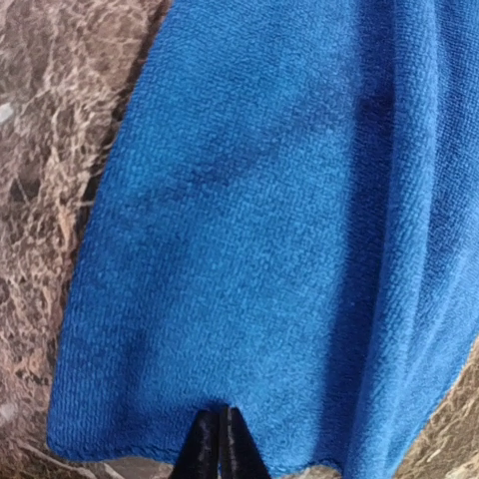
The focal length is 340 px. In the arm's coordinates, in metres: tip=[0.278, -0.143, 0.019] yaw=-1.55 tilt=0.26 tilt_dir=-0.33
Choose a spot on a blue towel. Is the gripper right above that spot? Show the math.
Blue towel: at (300, 234)
Where the gripper would land: (218, 415)
Offset right in the image ≈ 0.022 m
Offset up in the image ≈ 0.056 m
Image right, in the arm's axes = (cos(yaw), sin(yaw)) = (cos(-1.55), sin(-1.55)) = (0.021, -1.000)
Image up, in the arm's axes = (-sin(yaw), cos(yaw)) = (1.000, 0.021)
Move = offset right × image right + offset up × image up = 0.022 × (0.021, -1.000) + 0.056 × (1.000, 0.021) = (0.056, -0.021) m
New position = tip + move = (0.278, -0.143) + (0.056, -0.021) = (0.334, -0.164) m
Length of the move = √(0.056² + (-0.021)²) = 0.060 m
Lined up (within 0.02 m)? 0.060 ≥ 0.02, so no
